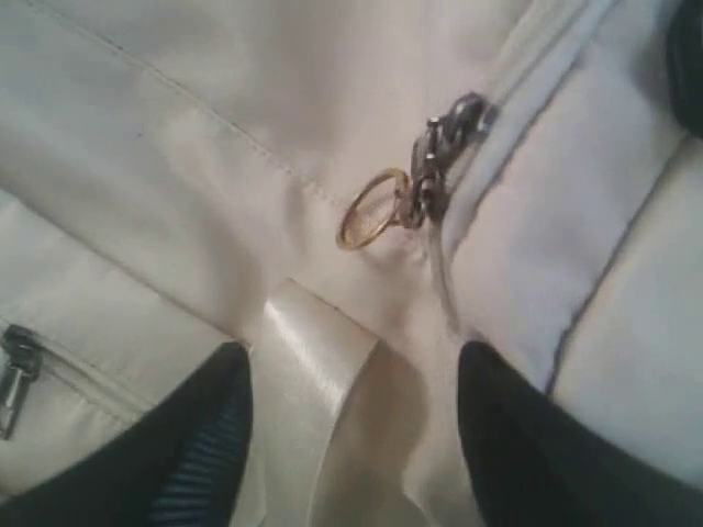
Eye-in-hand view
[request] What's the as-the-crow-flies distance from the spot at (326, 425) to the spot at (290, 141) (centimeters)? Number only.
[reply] 10
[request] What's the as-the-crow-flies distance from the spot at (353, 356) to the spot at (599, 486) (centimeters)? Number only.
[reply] 10
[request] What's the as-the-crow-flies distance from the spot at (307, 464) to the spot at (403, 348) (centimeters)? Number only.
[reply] 5
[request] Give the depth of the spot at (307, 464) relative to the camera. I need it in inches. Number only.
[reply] 6
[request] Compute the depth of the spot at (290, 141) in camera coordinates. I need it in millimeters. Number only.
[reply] 195
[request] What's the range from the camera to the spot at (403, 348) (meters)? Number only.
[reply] 0.18
